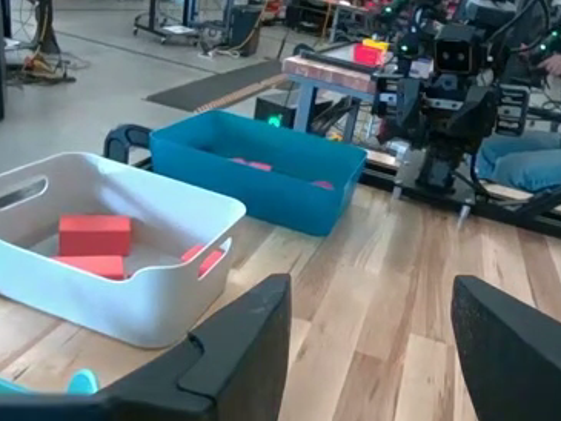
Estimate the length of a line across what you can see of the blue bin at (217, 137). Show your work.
Actual size: about 25.0 cm
Opposite edges: (151, 141), (351, 195)
Size in the image = sqrt((351 - 151)^2 + (195 - 141)^2) = 207 px
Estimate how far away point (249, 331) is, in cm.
7.7
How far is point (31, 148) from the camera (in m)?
2.644
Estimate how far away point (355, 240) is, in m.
0.612
